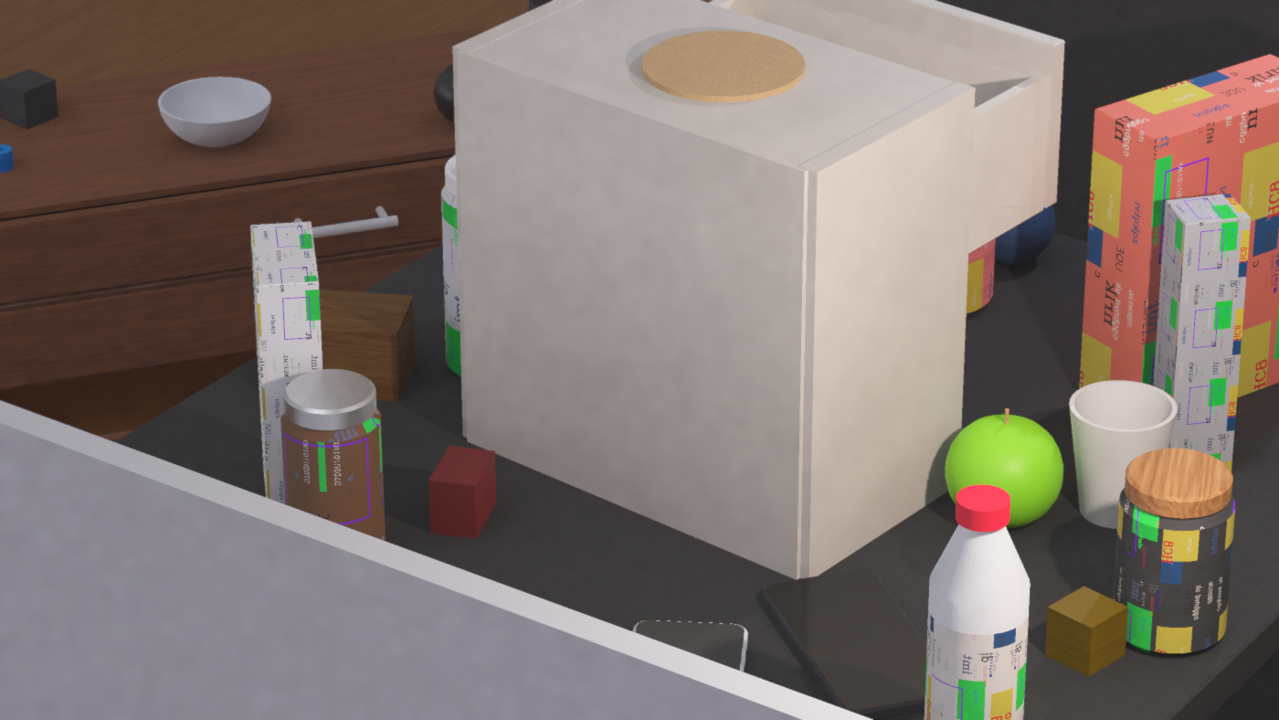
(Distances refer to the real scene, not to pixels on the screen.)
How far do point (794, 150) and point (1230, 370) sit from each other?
0.362 meters

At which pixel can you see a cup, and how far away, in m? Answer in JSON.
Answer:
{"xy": [1115, 439], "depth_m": 2.487}

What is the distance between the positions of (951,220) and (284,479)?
442mm

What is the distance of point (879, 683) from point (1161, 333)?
0.350m

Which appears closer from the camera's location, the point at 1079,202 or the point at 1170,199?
the point at 1170,199

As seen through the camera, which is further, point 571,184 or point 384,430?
point 384,430

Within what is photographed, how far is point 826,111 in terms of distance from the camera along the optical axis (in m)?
2.418

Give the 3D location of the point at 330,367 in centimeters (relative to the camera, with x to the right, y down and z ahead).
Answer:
(-20.7, 0.5, 267.3)

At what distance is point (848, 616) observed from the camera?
2419 mm

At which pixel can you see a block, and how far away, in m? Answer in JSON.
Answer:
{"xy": [462, 492], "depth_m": 2.503}

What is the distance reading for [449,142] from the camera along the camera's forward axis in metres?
4.110

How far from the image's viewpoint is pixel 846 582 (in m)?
2.454

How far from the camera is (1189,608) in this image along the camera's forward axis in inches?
93.37

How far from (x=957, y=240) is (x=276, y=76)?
1882 millimetres

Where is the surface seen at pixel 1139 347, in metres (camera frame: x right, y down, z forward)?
(0.326, -0.008, 2.607)

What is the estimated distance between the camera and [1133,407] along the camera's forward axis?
100.11 inches

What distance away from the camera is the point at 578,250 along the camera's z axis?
2.492 meters

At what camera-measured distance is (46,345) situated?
403.7 cm
